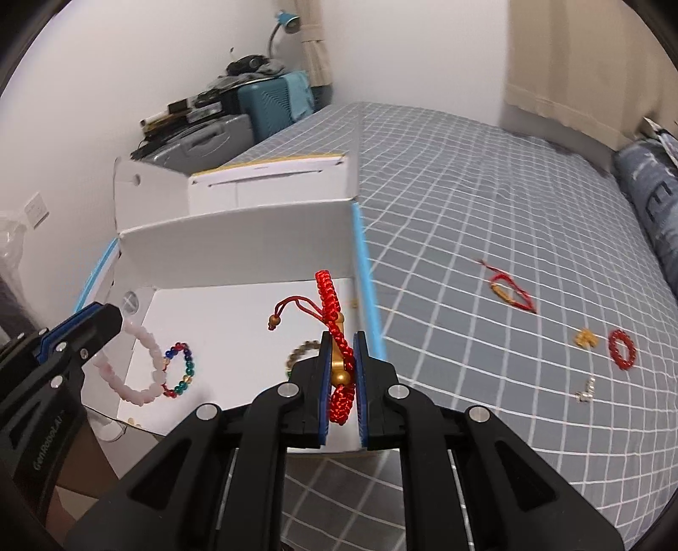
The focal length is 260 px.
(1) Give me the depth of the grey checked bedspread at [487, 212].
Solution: 48.1 cm
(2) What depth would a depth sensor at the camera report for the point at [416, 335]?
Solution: 28.2 cm
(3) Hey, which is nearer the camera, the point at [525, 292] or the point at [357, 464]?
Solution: the point at [357, 464]
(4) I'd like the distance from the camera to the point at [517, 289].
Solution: 32.0 cm
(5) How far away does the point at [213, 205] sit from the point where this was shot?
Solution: 46.7 cm
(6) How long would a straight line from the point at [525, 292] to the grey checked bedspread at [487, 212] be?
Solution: 24.0 cm
